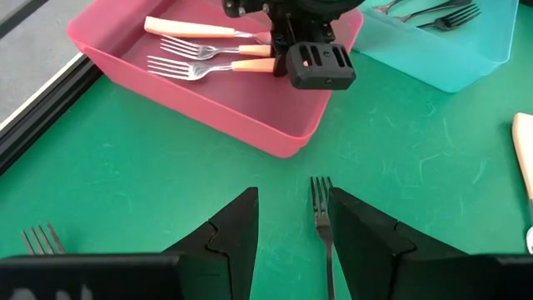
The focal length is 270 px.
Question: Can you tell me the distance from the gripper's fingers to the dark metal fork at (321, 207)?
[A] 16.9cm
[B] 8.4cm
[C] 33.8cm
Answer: [A] 16.9cm

